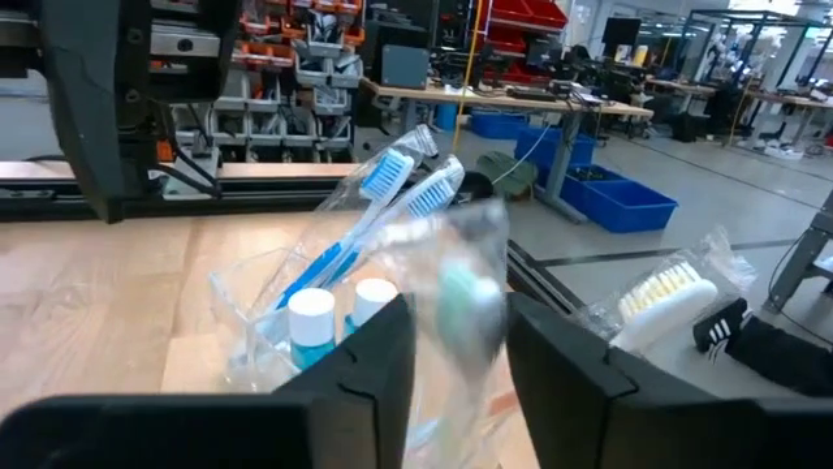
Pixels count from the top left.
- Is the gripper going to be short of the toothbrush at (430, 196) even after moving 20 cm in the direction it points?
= no
